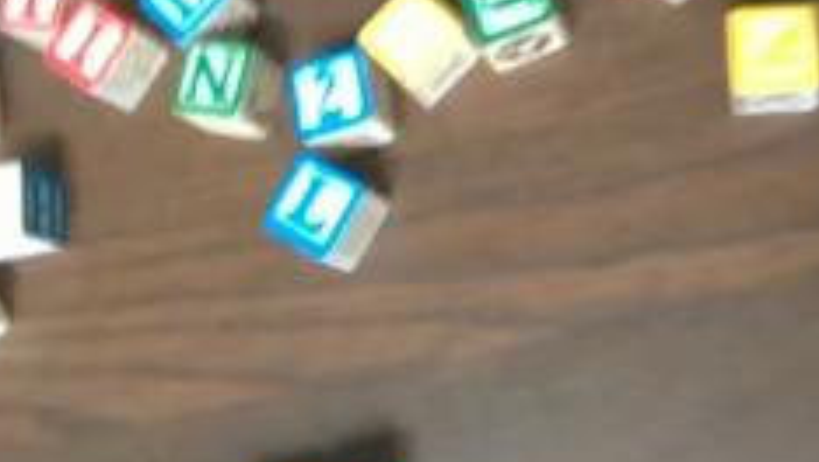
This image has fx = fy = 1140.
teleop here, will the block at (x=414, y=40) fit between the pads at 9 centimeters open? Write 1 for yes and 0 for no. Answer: 1
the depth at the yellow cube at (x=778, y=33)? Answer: 39.4 centimeters.
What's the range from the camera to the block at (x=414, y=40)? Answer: 42.3 centimeters.
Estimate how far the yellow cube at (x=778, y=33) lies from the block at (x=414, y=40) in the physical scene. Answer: 13.1 centimeters.
